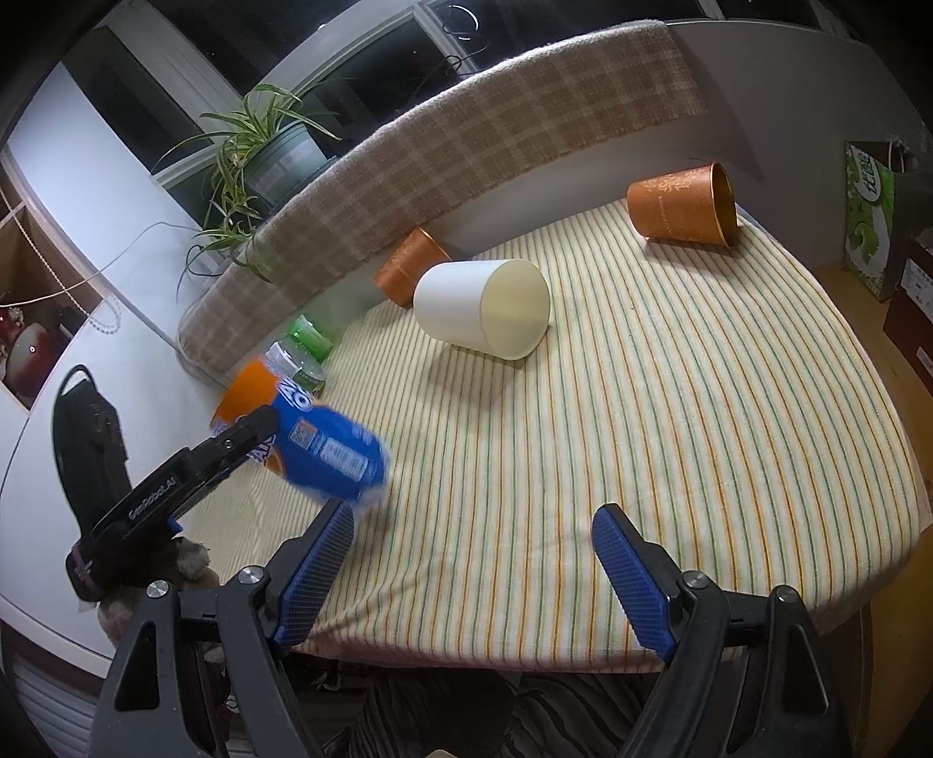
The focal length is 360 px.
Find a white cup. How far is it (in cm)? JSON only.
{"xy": [487, 306], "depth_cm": 23.0}
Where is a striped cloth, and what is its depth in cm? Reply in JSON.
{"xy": [698, 388], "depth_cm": 18.2}
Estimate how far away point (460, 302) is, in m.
0.242
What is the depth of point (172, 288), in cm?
55.2
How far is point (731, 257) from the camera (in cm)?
21.2
